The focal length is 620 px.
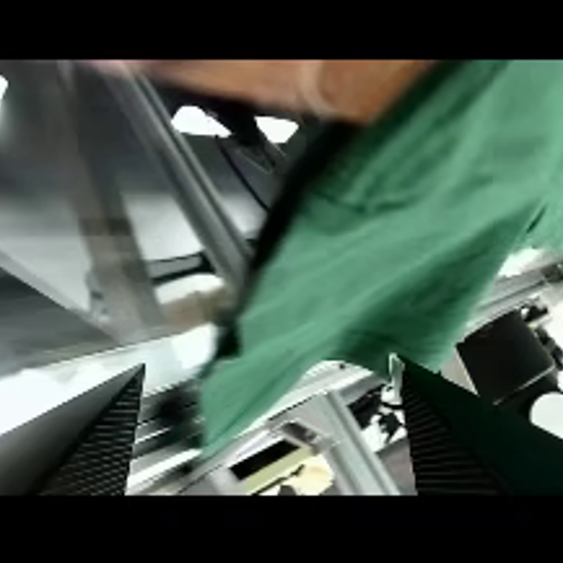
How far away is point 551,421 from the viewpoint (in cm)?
59.4

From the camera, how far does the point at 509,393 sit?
61.1 cm

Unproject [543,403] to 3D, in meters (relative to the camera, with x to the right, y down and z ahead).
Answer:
(0.251, 0.117, 0.603)

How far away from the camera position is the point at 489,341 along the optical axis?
2.058 feet

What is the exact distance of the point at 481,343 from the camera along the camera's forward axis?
0.628 m

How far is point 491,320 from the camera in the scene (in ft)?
2.026

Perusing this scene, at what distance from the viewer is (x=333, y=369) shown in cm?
41.1

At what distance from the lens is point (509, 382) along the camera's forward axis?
61.2 centimetres

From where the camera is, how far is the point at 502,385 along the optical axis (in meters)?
0.615

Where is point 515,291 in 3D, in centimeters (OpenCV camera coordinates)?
(25.5, 1.1, 68.6)

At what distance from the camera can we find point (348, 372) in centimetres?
41.6
